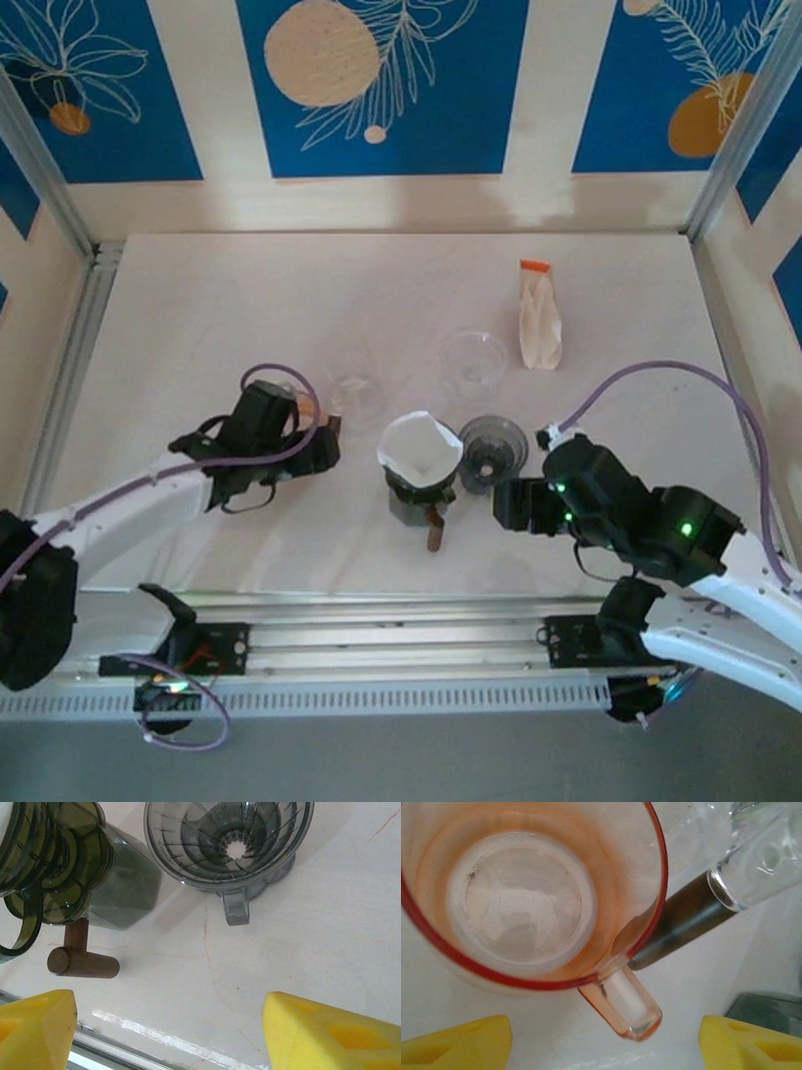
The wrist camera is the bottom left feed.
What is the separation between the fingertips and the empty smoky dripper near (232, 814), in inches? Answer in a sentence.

Distance from the claw tips to the empty smoky dripper near (232, 814) is estimated at 7.2 in.

